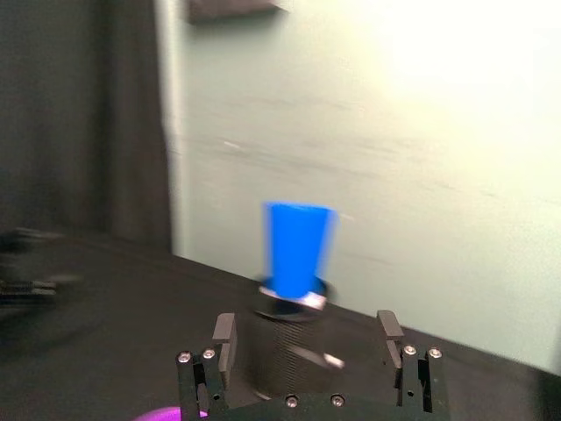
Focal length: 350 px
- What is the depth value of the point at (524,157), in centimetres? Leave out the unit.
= 58.3
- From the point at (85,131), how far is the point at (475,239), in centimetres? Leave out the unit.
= 87.4
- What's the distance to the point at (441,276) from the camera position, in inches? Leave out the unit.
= 27.5
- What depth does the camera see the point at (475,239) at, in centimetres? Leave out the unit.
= 65.0
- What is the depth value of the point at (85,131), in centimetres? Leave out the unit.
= 80.3
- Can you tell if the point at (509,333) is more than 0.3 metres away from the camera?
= yes
